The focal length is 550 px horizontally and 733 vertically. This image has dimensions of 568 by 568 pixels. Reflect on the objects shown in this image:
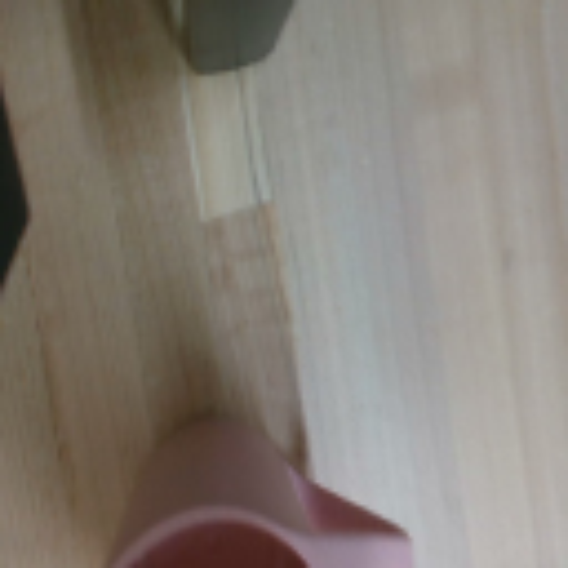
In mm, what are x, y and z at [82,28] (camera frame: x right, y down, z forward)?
(-79, -74, 216)

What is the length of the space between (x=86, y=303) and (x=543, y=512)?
21.1cm

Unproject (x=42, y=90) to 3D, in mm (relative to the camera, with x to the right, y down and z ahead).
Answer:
(-95, -56, 216)

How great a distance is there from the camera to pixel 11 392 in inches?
8.78

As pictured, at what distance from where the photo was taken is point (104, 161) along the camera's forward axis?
0.220m

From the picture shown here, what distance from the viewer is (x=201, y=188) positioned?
0.739ft

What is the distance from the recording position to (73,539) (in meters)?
0.230

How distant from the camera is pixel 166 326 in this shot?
228mm

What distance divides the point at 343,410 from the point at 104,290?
4.24 inches

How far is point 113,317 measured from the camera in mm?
225

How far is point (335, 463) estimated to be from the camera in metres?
0.240

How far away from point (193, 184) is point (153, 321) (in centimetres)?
4.6

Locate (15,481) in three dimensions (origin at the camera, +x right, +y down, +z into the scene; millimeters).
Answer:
(-110, 61, 226)

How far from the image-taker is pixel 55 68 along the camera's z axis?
0.709 ft

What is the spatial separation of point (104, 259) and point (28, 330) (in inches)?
1.44

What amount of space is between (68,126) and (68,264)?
0.041 m

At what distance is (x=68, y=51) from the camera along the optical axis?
21.6 centimetres
